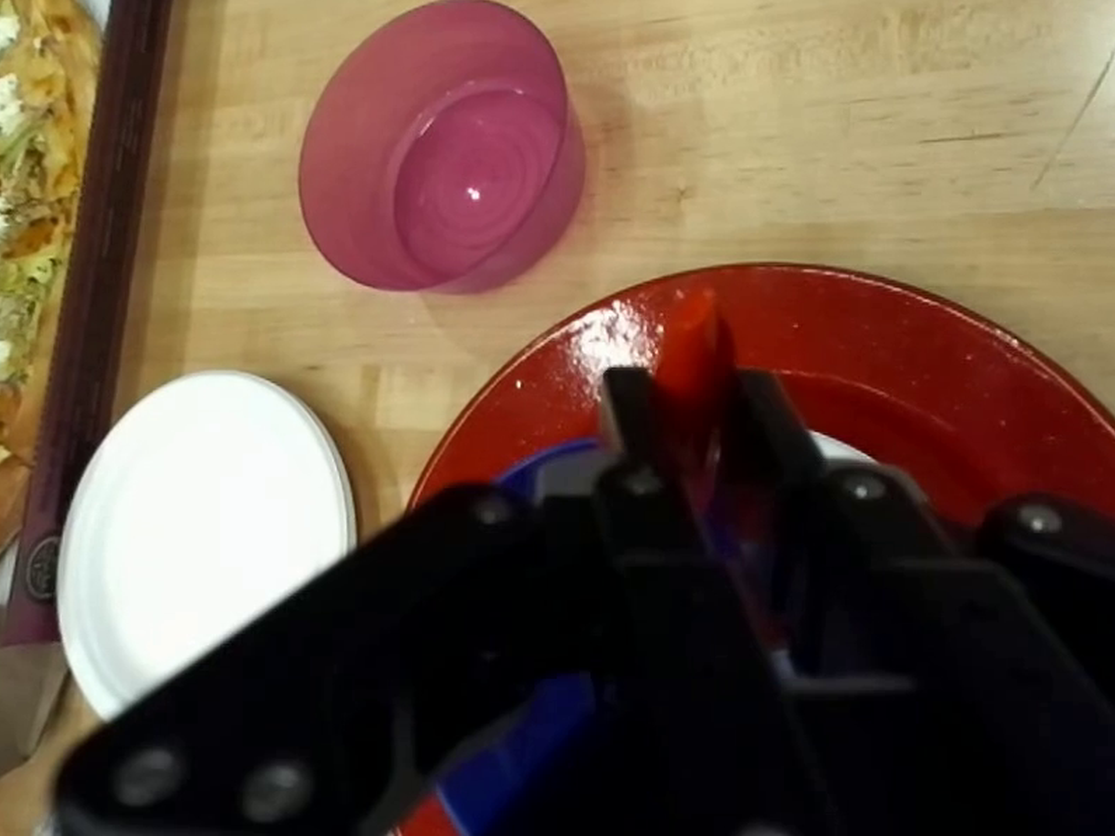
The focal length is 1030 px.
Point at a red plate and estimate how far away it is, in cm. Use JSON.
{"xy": [913, 378], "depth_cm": 31.6}
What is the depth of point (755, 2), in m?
0.391
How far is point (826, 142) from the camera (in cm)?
36.5
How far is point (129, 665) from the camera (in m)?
0.445
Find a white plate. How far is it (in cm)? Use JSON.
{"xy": [209, 511], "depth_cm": 45.0}
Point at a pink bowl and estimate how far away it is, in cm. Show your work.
Position in the image: (439, 153)
Edge pixels: (441, 2), (441, 291)
Span in the image = 291 - 2 = 289 px
Real span: about 11.5 cm
Depth = focal length * real span / span in the image = 1030 * 11.5 / 289 = 41.0 cm
